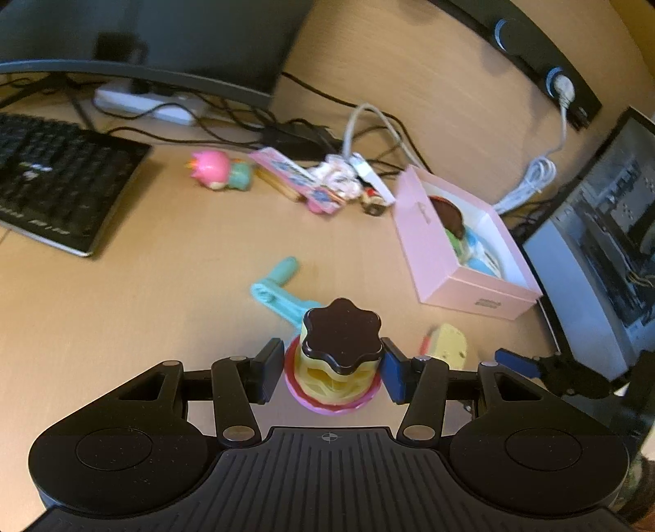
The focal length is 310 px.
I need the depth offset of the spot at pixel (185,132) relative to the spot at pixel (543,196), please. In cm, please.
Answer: About -17 cm.
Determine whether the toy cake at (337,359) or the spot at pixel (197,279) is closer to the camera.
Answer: The toy cake at (337,359).
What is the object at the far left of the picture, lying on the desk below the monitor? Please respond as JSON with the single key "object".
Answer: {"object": "black keyboard"}
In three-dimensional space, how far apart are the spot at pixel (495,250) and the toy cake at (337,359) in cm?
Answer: About 43 cm.
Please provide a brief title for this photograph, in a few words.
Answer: Robot Gripper Above a Cluttered Desk
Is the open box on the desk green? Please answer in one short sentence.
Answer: No, the open box is pink.
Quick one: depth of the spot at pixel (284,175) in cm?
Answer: About 33 cm.
